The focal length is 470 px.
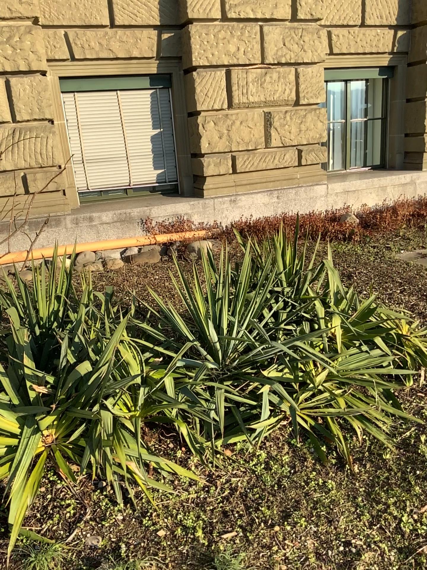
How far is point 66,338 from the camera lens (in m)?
2.24

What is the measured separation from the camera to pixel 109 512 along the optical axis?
1.83 meters

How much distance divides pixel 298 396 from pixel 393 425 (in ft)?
1.53

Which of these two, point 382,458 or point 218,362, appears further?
point 218,362

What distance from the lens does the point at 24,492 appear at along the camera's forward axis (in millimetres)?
1739

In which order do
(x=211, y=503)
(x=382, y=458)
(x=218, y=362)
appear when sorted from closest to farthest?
1. (x=211, y=503)
2. (x=382, y=458)
3. (x=218, y=362)

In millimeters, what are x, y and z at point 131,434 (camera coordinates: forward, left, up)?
(2145, 370, -707)

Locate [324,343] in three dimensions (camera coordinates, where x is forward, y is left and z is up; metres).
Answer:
(2.45, -0.58, -0.33)

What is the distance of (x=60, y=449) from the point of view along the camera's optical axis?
6.52ft

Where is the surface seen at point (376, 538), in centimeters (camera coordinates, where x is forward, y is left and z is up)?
(174, -60, -96)

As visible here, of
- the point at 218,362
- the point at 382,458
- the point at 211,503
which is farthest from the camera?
the point at 218,362

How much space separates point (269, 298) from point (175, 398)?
2.50 feet

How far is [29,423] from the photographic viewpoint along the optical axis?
79.1 inches

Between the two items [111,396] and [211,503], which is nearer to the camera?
[211,503]

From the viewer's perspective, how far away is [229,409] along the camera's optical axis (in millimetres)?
2404

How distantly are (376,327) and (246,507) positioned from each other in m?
1.43

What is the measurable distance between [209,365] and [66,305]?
29.6 inches

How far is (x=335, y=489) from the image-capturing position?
1.95 meters

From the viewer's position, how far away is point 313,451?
216 centimetres

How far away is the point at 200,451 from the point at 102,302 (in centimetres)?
81

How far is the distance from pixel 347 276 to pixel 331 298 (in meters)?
1.76

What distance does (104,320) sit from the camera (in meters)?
2.10
